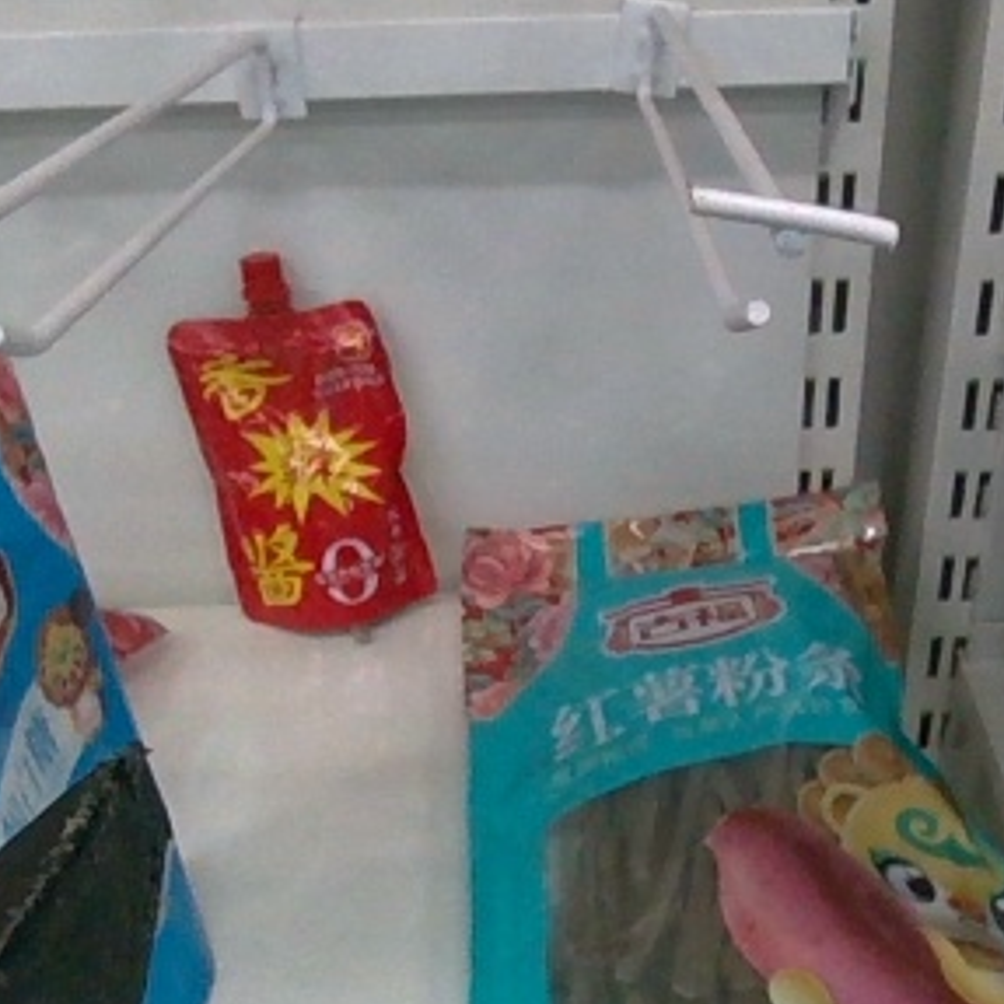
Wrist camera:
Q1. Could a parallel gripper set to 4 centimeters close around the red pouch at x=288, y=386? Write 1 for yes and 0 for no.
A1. 0

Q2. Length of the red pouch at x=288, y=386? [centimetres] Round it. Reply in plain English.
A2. I'd guess 18 centimeters.

